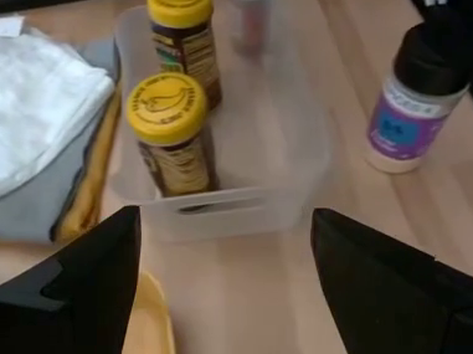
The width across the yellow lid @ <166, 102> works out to 4.8 cm.
